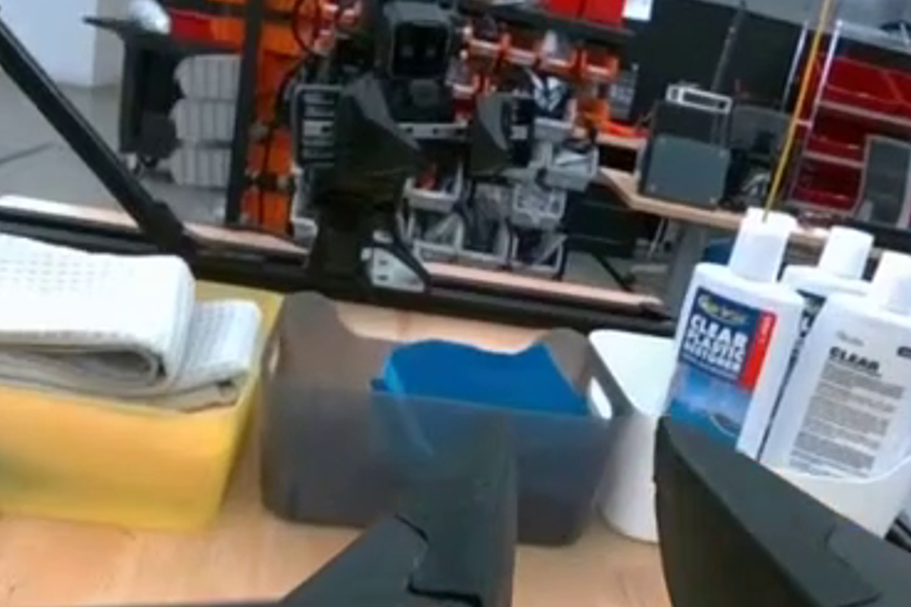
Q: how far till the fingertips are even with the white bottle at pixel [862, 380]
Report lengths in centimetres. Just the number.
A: 31.0
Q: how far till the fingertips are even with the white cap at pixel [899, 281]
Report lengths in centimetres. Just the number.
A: 32.8
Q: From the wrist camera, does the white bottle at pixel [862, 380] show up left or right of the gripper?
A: right
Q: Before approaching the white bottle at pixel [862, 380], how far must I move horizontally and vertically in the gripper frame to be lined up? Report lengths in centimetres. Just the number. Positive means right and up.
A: (+18.3, -13.9)
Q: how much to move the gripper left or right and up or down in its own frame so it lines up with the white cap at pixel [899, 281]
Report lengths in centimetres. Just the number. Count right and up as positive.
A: (+20.3, -8.6)
